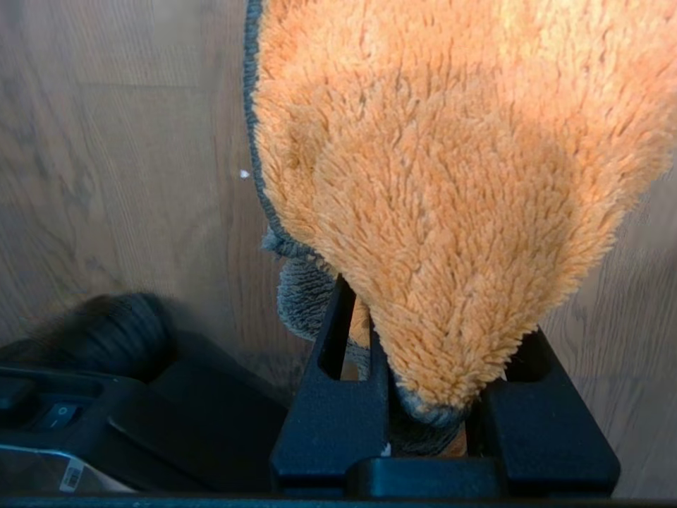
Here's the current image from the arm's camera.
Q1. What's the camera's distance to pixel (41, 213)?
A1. 52 cm

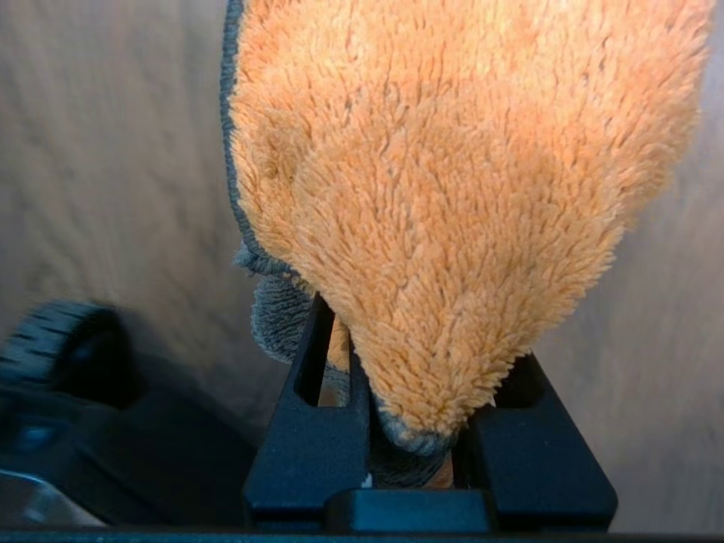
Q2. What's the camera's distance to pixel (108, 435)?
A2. 41 cm

